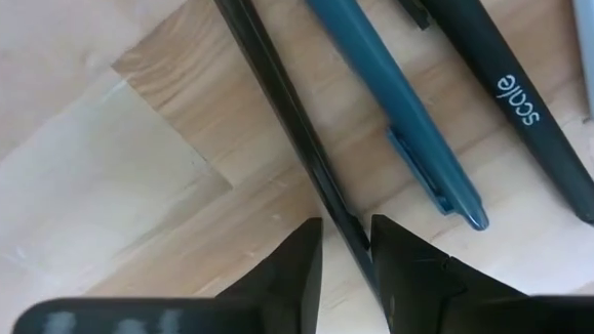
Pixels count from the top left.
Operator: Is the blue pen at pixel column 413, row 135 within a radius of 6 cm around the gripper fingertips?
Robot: Yep.
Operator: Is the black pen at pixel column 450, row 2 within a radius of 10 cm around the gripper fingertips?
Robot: Yep.
